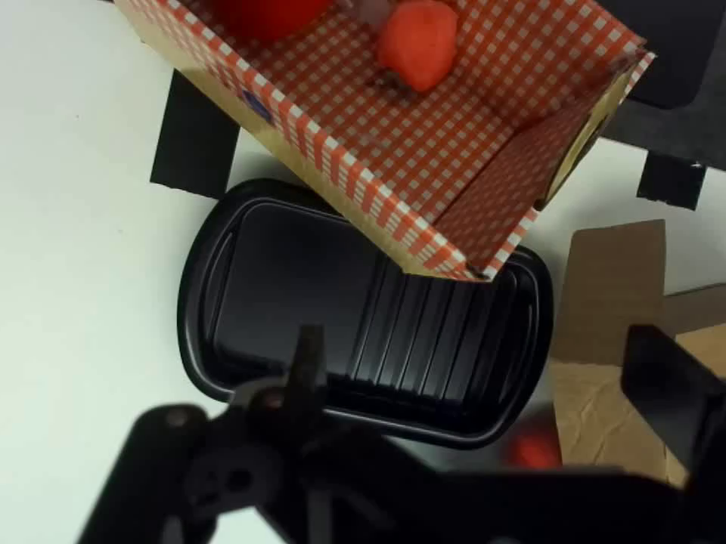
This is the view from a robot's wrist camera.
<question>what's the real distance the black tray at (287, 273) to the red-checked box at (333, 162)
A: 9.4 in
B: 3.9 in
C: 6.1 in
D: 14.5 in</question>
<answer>C</answer>
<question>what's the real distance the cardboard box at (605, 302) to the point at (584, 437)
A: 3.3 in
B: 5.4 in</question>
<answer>A</answer>
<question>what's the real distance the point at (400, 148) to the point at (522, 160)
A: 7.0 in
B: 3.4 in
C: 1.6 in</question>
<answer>B</answer>
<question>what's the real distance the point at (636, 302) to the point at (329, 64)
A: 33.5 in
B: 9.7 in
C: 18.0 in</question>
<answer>B</answer>
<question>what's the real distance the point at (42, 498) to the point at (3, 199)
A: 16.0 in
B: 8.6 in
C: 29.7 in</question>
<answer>B</answer>
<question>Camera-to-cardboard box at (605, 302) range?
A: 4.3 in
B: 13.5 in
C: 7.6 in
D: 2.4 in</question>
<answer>B</answer>
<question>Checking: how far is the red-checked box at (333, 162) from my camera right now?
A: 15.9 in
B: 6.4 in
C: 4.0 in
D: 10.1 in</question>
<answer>D</answer>
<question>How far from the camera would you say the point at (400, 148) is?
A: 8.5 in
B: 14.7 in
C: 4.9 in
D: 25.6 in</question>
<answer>B</answer>
